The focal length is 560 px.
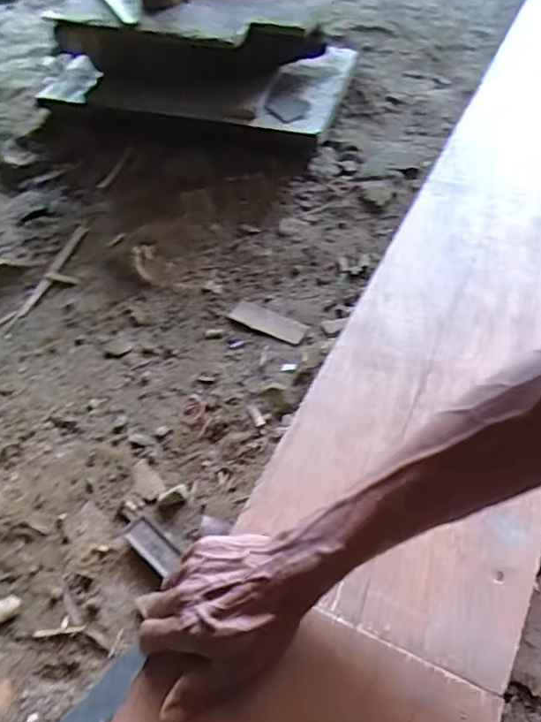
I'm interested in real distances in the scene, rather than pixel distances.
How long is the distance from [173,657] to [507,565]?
0.864 feet

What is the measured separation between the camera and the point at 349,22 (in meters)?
1.067

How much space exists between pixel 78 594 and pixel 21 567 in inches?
2.70

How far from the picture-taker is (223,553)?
0.414m

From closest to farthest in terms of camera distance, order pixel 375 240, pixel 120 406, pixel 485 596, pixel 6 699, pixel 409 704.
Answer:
pixel 409 704 → pixel 485 596 → pixel 6 699 → pixel 120 406 → pixel 375 240

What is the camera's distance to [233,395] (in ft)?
2.205

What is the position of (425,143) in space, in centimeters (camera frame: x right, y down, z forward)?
(25.6, -35.7, 92.4)

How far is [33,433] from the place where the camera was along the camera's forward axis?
65.5 centimetres

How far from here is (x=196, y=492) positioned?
1.941 ft

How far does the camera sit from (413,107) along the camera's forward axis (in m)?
0.971

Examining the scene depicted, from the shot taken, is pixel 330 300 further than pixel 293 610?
Yes

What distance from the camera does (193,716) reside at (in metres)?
0.372

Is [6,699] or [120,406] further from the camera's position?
[120,406]

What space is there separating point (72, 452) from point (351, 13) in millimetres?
967

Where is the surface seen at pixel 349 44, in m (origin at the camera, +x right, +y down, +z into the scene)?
(0.146, -0.577, 1.036)

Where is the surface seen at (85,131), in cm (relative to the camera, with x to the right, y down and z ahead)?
(-29.7, -36.7, 91.4)

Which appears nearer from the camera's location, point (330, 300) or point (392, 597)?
point (392, 597)

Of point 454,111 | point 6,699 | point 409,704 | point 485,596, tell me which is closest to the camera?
point 409,704

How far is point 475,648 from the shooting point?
15.50 inches

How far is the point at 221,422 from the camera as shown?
0.652 metres

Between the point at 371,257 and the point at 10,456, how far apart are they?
524 millimetres

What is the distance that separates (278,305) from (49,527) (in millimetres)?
380

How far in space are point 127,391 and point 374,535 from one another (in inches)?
16.10
